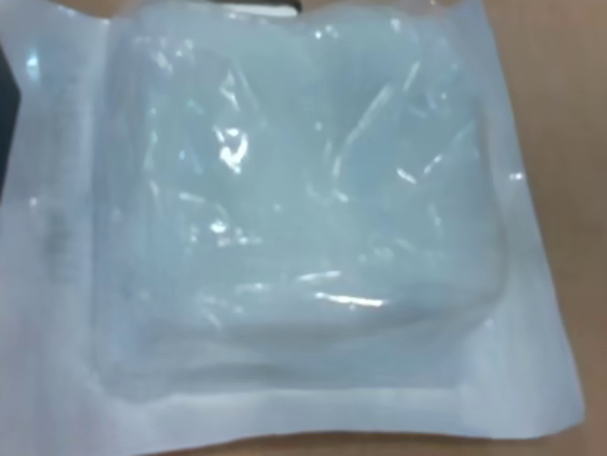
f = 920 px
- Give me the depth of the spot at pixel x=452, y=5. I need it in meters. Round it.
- It's 0.16 m away.
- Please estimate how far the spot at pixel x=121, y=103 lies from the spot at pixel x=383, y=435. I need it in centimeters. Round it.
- About 6 cm, straight-line.
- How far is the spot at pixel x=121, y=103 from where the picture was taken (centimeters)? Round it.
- The camera is 13 cm from the spot at pixel x=121, y=103.
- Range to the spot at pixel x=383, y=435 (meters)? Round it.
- 0.13 m or so.
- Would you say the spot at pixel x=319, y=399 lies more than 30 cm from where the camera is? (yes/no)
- no
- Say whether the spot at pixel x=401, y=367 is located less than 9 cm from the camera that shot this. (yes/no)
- no
